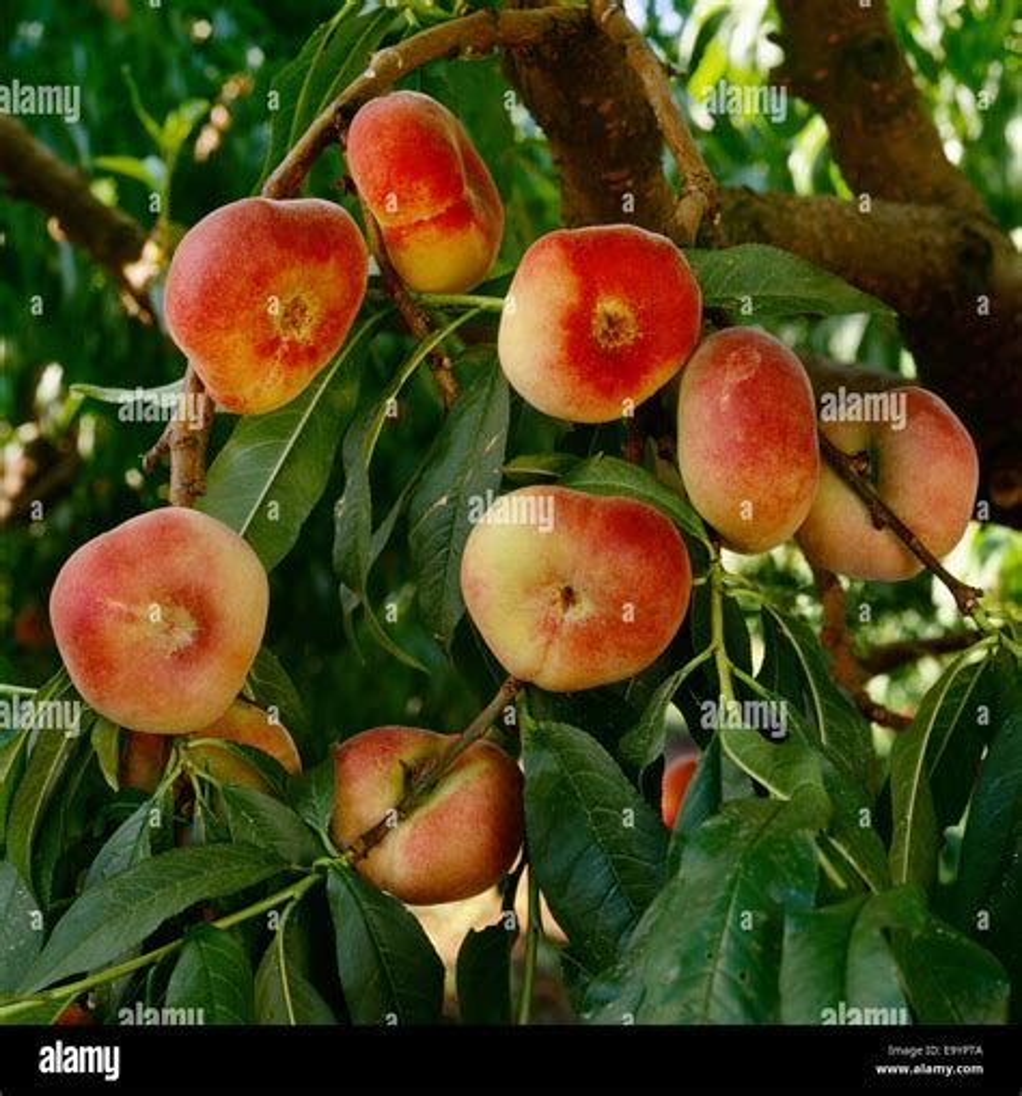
- How much distance separates the camera from the peach near (574, 585)? Measure in centimeters. Answer in JSON.
- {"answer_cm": 77.4}
- So how far away from us is the spot at (537, 559) in this picture? Measure in centimeters. Answer in JSON.
- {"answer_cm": 77.3}
- How far is the green leaf near (456, 495) from me, looking through this camera? Measure in centimeters. Answer in JSON.
- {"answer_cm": 83.8}
- Please determine how far apart the peach near (574, 585) and the green leaf near (456, 495) are. Measure in centimeters. Answer in JSON.
- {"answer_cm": 7.9}
- Please determine how far apart the spot at (48, 760) and the spot at (537, 559) are. Measure in centimeters. Answer in JSON.
- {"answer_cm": 16.9}
- What is the distance between the spot at (180, 316) and the spot at (617, 654), measured point to point? Measure in centimeters. Answer in JSON.
- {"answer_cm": 16.9}
- Check: the spot at (48, 760) nearer than 43 centimeters to camera? Answer in JSON.
- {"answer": false}
